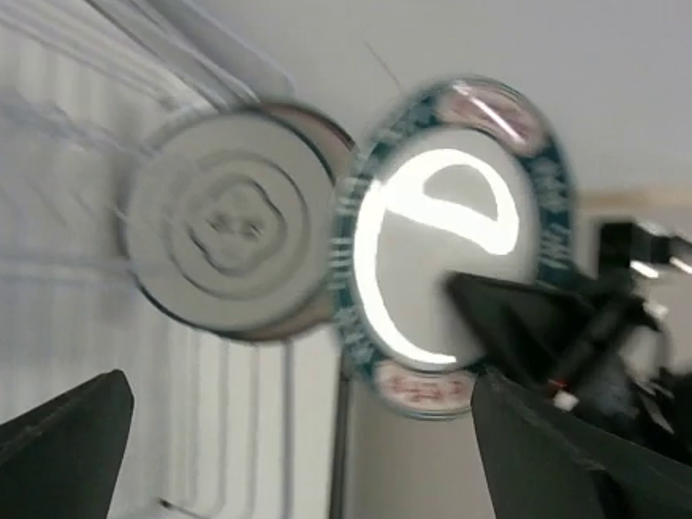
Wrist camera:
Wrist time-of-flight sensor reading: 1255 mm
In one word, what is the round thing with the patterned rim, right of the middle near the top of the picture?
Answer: Plate
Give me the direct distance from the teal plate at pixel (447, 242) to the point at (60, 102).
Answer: about 309 mm
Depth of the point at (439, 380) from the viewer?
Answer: about 341 mm
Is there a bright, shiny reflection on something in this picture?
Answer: Yes, there is
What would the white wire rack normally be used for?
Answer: Holding dishes
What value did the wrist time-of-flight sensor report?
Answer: 1255 mm
